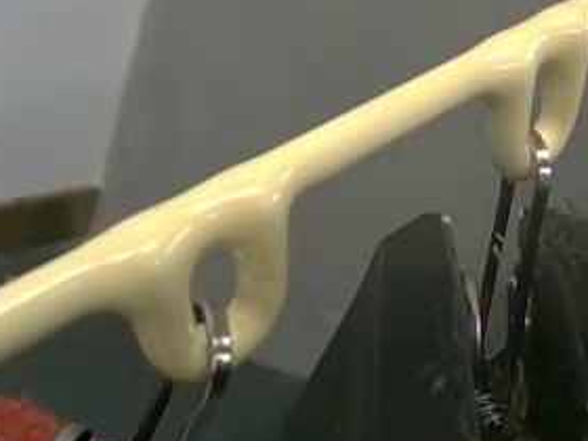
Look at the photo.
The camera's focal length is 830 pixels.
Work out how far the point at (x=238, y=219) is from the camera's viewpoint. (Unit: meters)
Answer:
Approx. 0.078 meters
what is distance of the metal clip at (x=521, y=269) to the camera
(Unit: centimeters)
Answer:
Approx. 8.4 centimeters
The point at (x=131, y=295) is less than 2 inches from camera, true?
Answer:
No
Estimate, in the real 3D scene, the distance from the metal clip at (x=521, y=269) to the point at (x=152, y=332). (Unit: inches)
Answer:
Approx. 1.4 inches
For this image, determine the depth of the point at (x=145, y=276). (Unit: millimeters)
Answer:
Approx. 73 millimeters
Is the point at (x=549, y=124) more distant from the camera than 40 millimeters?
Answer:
Yes
